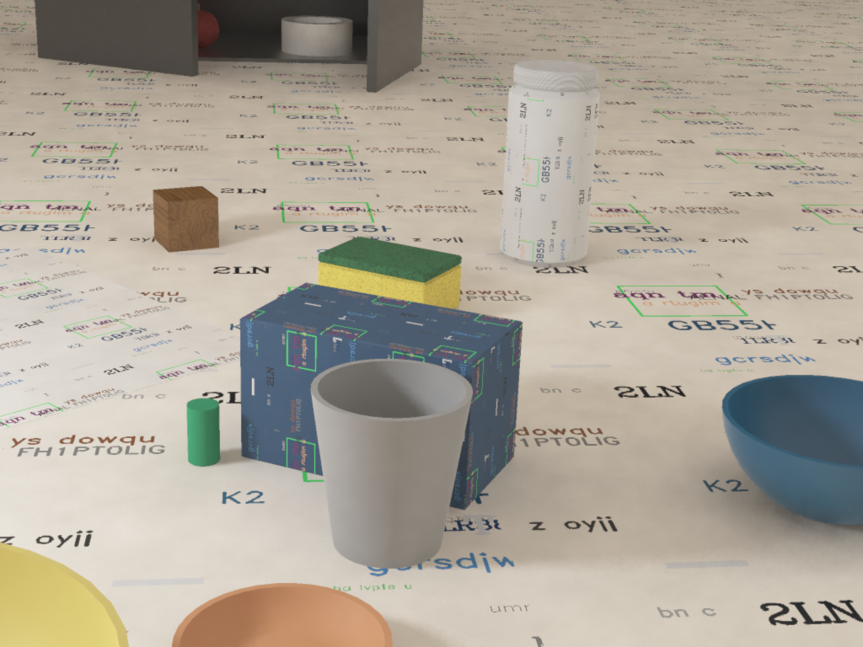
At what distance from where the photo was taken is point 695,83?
1935mm

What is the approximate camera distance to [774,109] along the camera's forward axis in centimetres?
175.0

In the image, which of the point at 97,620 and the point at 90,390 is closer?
the point at 97,620

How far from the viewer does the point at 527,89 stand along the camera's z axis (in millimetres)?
994

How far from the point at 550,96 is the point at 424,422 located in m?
0.486

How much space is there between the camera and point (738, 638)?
546mm

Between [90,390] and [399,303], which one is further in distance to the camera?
[90,390]

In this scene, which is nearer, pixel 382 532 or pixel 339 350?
pixel 382 532

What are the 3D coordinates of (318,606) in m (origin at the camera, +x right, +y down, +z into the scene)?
(-0.046, 0.116, 0.537)

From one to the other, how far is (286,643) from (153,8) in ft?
4.705

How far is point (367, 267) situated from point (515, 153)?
0.605 ft

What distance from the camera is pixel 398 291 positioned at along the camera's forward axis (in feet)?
2.914

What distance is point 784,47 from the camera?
2368 millimetres

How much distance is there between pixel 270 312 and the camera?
0.674 meters

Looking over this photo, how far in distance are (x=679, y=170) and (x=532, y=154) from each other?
42.3cm

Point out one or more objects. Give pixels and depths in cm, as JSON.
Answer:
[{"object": "cube", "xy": [185, 218], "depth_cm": 103.0}, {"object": "cup", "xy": [389, 457], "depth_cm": 56.1}]

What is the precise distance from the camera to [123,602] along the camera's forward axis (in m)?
0.554

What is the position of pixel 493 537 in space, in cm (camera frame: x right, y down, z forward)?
(2.9, 10.1, 62.0)
